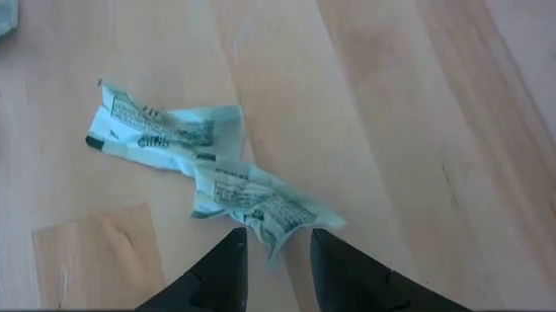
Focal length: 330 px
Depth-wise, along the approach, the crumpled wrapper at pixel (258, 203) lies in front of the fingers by 10 mm.
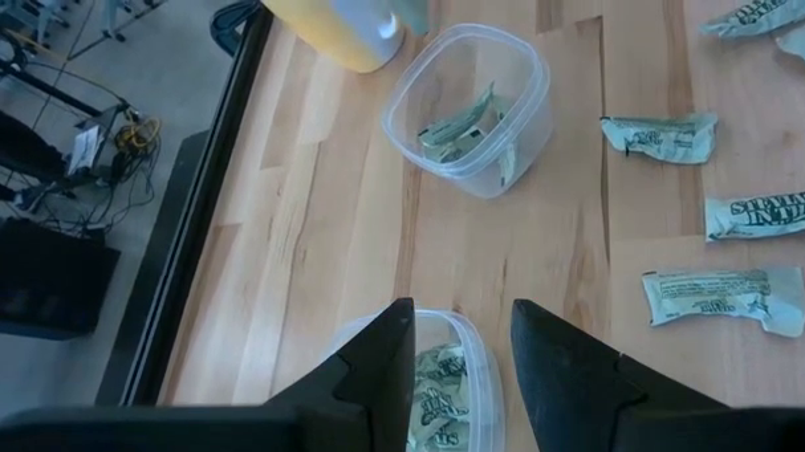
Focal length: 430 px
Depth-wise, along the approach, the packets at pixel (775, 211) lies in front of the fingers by 77 mm.
